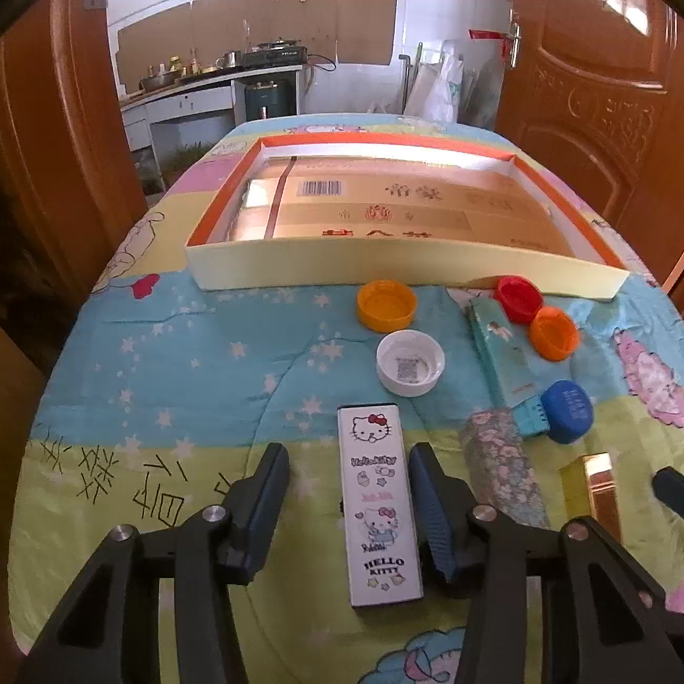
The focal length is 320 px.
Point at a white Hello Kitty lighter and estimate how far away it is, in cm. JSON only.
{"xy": [384, 571], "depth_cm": 9.1}
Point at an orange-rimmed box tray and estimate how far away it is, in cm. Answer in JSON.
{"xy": [308, 207], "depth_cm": 22.5}
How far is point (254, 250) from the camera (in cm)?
15.6
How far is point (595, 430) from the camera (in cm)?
12.9
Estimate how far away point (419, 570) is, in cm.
9.2
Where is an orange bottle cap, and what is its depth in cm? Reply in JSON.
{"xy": [386, 305], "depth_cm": 16.4}
